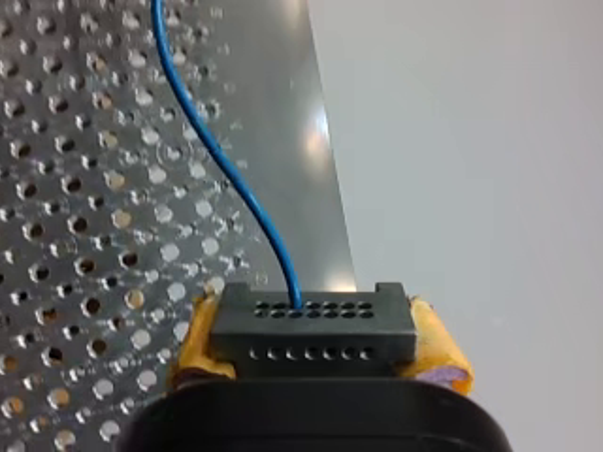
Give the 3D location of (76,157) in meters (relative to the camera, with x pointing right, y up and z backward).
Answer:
(-0.109, 0.033, -0.276)

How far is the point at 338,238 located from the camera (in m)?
0.300

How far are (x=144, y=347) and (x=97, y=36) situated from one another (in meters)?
0.155

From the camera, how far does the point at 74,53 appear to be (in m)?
0.282

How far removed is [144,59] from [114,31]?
1.9cm

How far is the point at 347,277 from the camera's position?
0.298 meters

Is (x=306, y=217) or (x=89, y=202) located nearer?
(x=89, y=202)

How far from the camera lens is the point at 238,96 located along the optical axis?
0.297 m

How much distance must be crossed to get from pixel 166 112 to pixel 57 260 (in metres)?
0.091

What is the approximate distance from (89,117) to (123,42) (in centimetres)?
4.2

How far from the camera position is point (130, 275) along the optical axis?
10.85 inches

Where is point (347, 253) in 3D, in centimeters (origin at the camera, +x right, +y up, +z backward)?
(2.5, -1.5, -30.0)

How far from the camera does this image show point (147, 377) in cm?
27.2

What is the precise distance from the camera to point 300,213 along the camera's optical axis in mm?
297

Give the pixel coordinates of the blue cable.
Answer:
(217, 157)

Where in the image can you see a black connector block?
[311, 326]

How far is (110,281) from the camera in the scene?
0.274 metres

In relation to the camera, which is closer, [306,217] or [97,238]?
[97,238]
